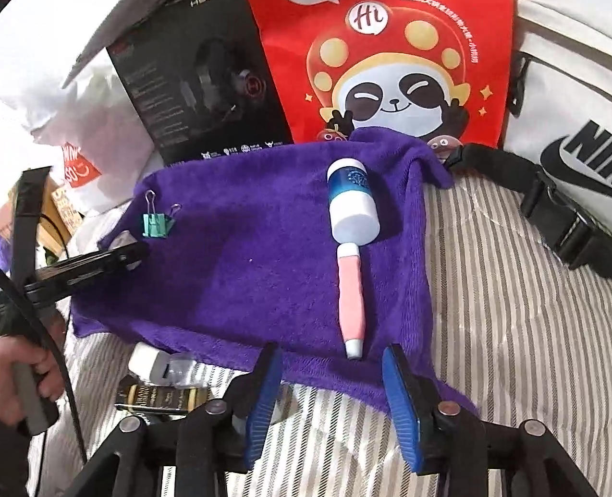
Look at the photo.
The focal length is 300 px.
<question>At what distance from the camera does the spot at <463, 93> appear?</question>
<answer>22.0 cm</answer>
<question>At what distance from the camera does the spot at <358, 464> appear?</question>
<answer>13.4 cm</answer>
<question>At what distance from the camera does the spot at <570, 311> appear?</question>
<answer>14.8 cm</answer>
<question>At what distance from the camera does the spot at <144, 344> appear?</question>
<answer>20.1 cm</answer>
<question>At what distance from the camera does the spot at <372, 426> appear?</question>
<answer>14.7 cm</answer>
